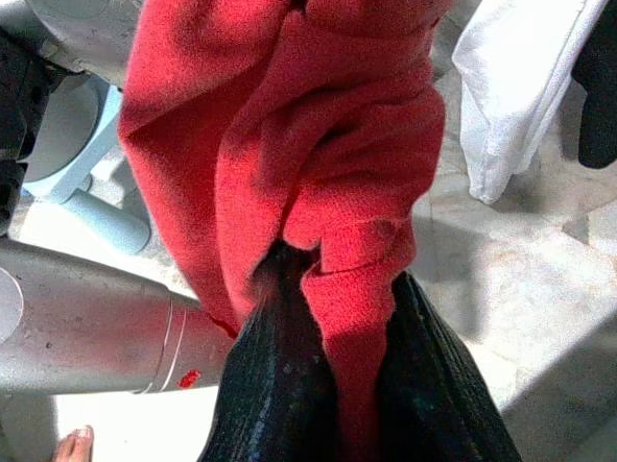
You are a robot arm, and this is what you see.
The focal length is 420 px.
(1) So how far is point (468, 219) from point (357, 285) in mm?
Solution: 738 mm
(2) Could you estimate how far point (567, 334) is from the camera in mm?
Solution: 670 mm
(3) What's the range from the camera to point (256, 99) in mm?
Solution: 69 mm
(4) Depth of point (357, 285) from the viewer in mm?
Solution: 61 mm
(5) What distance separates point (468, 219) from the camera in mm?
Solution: 746 mm
